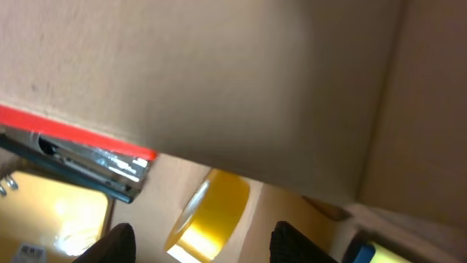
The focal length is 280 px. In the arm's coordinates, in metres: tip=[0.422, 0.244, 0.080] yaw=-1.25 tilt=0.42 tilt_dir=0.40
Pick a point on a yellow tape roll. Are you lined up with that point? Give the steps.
Yellow tape roll: at (213, 211)
Going straight down, the gripper lands at: (203, 213)
Offset right in the image ≈ 0.004 m
Offset up in the image ≈ 0.001 m
Image right, in the arm's axes = (cos(yaw), sin(yaw)) = (cos(-1.25), sin(-1.25)) = (0.315, -0.949)
Image up, in the arm's axes = (-sin(yaw), cos(yaw)) = (0.949, 0.315)
Move = offset right * image right + offset up * image up = 0.004 * (0.315, -0.949) + 0.001 * (0.949, 0.315) = (0.002, -0.003) m
Goal = tip + move = (0.422, 0.244) + (0.002, -0.003) = (0.424, 0.241) m
Distance to move = sqrt(0.002^2 + (-0.003)^2) = 0.004 m
Lined up (within 0.02 m)? 0.004 < 0.02, so yes
